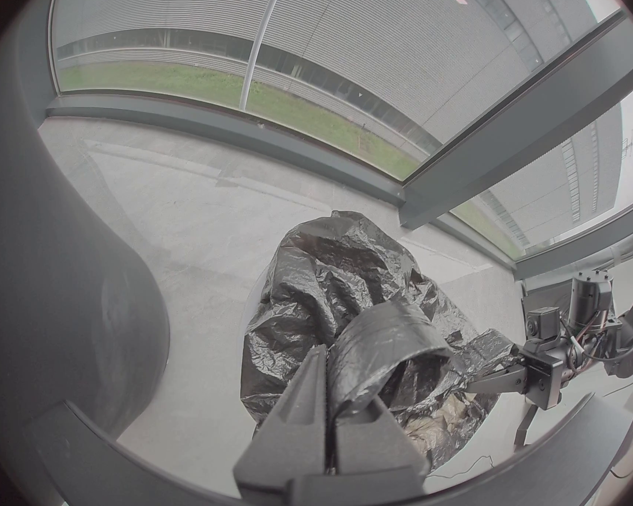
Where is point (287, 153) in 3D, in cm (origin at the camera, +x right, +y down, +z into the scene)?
(-8.0, -26.6, 47.2)

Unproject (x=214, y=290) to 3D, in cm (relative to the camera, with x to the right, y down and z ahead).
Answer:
(-19.4, 7.1, 33.6)

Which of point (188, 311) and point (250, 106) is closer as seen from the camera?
point (188, 311)

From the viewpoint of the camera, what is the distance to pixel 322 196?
514 mm

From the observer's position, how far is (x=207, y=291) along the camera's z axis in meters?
0.330

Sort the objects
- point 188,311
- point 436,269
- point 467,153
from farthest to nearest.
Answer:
point 436,269, point 467,153, point 188,311

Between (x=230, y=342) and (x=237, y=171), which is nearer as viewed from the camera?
(x=230, y=342)

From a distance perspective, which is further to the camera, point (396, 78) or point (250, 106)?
point (250, 106)

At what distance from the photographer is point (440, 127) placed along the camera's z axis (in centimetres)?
41.1

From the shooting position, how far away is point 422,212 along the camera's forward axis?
53.1 centimetres

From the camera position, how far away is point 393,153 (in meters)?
0.528

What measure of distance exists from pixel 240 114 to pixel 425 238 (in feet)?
2.439

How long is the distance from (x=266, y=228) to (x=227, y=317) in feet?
0.669

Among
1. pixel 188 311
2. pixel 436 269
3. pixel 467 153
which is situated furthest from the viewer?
pixel 436 269

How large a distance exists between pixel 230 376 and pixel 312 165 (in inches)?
21.05

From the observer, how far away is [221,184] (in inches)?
15.96

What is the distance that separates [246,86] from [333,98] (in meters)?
0.223

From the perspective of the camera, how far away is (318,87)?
14.52 inches

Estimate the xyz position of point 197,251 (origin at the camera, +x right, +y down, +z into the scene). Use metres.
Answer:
(-0.235, -0.002, 0.343)

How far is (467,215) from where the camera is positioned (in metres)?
0.752

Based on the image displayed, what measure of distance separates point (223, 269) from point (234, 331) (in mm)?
121

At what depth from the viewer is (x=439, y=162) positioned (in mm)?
485

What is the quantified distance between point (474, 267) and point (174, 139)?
1.308 meters
